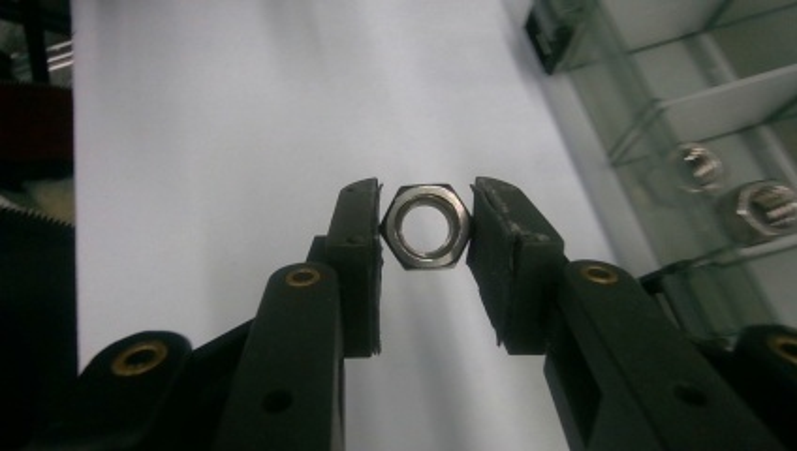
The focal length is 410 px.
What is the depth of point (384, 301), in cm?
15.5
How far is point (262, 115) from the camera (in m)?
0.189
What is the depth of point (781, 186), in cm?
14.5
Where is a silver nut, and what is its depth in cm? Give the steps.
Location: (435, 196)
Endpoints: (425, 185), (425, 267)
Apparent size = 267 - 185 = 82 px
Physical size ≈ 1.9 cm
Distance from the camera = focal length · physical size / apparent size = 410 · 1.9 / 82 = 9.5 cm
